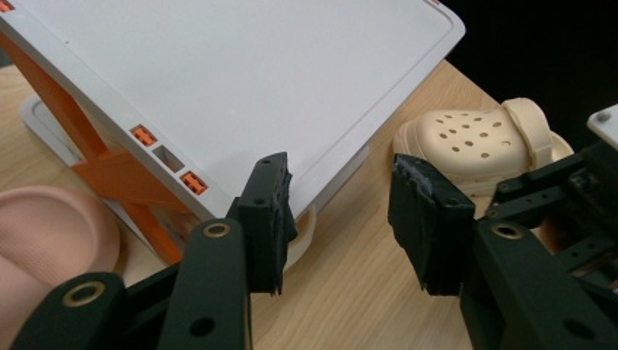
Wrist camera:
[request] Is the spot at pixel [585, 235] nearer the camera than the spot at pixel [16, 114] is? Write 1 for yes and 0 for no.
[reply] 1
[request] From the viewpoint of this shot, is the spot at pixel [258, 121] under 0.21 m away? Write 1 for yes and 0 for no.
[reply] 1
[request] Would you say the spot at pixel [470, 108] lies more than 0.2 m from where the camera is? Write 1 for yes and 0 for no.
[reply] 1
